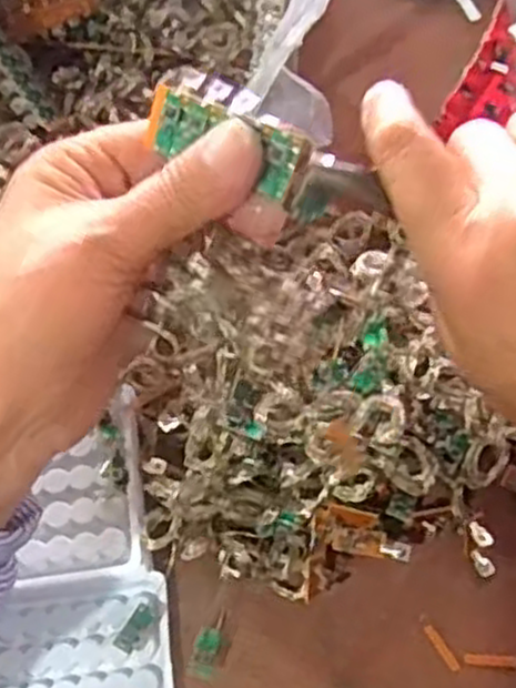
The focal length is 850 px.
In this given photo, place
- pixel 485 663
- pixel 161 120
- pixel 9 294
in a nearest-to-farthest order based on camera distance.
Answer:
pixel 9 294, pixel 161 120, pixel 485 663

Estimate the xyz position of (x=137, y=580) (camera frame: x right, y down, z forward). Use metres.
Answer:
(-0.055, 0.108, 0.383)

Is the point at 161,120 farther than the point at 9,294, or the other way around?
the point at 161,120

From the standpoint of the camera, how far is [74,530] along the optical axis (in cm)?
37.3

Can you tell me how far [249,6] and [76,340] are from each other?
312 millimetres

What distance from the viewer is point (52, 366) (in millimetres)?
267

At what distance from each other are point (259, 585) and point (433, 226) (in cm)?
20.0

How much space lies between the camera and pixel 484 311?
260mm

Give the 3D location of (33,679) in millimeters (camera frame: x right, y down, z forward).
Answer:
(-99, 147, 367)

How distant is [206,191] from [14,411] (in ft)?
0.300

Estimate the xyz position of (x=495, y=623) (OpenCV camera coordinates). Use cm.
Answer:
(10.4, 12.3, 36.9)

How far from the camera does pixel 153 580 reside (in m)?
0.376

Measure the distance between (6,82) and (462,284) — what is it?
0.291 metres

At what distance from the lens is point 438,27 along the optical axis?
0.532m

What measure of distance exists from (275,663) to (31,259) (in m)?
0.214

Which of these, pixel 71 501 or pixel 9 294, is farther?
pixel 71 501

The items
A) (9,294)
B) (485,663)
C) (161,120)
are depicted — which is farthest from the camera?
(485,663)

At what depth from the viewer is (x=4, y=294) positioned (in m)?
0.257

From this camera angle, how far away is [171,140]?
0.287 meters

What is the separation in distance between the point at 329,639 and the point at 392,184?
0.210m

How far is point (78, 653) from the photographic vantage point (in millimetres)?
372

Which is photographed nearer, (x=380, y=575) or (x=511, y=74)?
(x=380, y=575)

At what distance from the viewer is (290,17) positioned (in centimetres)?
42.0
